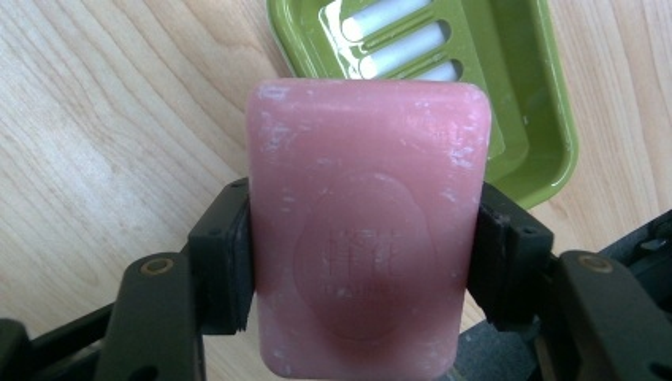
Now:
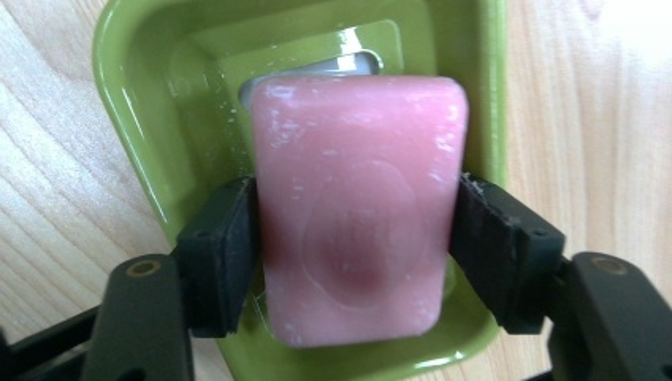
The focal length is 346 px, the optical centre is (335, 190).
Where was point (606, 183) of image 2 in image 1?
[642, 42]
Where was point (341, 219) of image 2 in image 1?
moved
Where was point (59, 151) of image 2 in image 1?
[224, 101]
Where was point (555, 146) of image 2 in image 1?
[589, 20]
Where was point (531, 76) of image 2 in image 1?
out of view
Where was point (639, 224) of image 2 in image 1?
out of view
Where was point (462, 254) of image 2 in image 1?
on the gripper
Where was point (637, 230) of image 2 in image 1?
out of view
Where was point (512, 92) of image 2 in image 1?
out of view
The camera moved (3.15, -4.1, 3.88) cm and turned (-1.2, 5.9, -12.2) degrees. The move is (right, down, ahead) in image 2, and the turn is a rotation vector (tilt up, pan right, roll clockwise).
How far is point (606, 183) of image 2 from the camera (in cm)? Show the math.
In image 1: (642, 42)
Lens distortion: small
With the camera's turn undone = (642, 42) rotated by (1.2, -5.9, 12.2) degrees = (608, 106)
Shift in y = 106 - 183 = -77 px
Pixels from centre = 106 - 190 = -84 px
Depth = (focal length * move down - pixels from centre * move ahead) / shift = (346 * (-4.1) - (-84) * 3.88) / (-77) = (-1418.6 - (-325.92)) / (-77) = -1092.68 / (-77) = 14.2 cm
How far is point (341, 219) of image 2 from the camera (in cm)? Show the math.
In image 1: it moved, so can't triangulate
Depth by eye ≈ 7.9 cm
